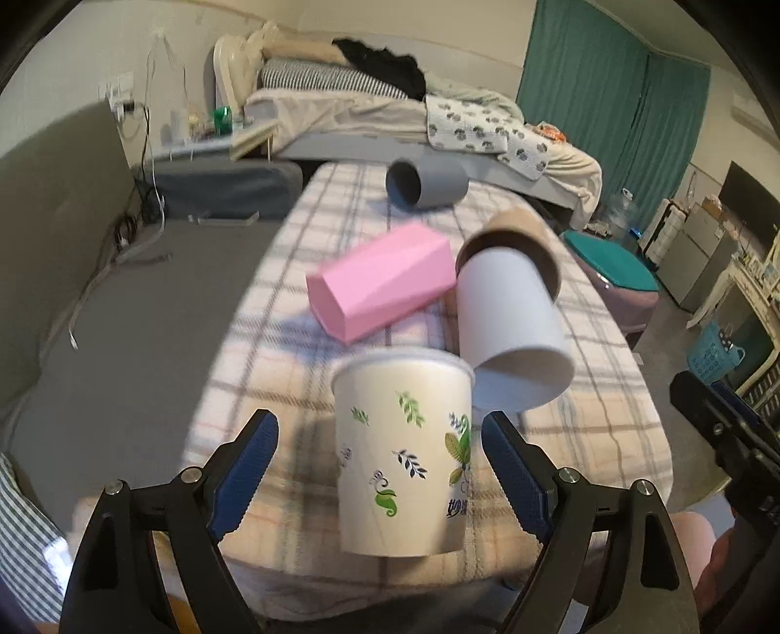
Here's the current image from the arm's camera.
Input: So the gripper opens to 1.2 inches. Is the pink box located at column 399, row 271 narrow enough for it?
Output: No
Input: The white paper cup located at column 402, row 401 remains still. In the picture, must the pink box located at column 399, row 271 travel down or up to get to it?
Output: Down
Input: The white paper cup doesn't move, so does the pink box located at column 399, row 271 have to travel farther from the camera or closer to the camera to get to it?
Output: Closer
